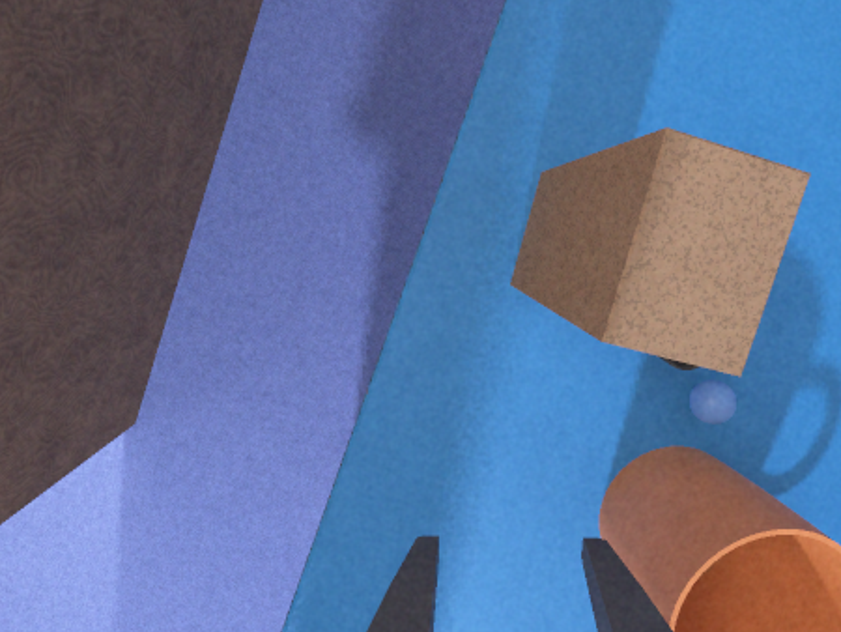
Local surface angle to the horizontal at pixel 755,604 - 88°
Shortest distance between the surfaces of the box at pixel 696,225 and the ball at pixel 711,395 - 0.08 metres
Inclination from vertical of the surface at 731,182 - 90°
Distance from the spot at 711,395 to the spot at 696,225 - 0.18 metres
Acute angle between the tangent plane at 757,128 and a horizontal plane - 0°
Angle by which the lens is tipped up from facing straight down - 10°
